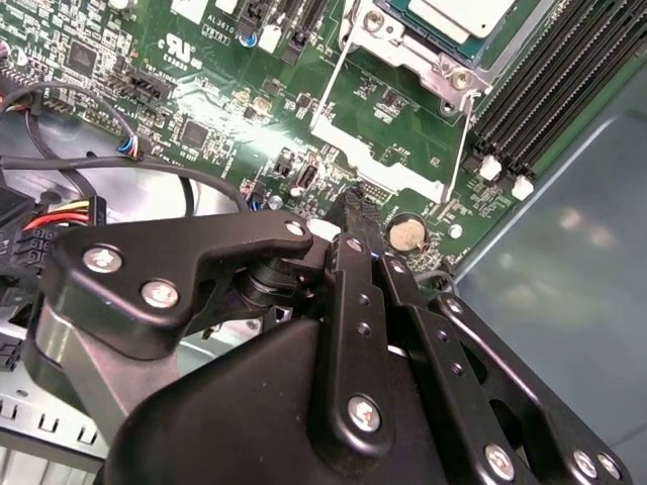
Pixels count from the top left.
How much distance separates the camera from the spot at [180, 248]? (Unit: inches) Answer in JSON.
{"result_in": 3.3}
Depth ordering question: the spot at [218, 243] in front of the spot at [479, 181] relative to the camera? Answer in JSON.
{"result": true}
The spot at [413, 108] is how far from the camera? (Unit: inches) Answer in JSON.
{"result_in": 7.5}
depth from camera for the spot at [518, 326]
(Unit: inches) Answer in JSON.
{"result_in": 7.0}
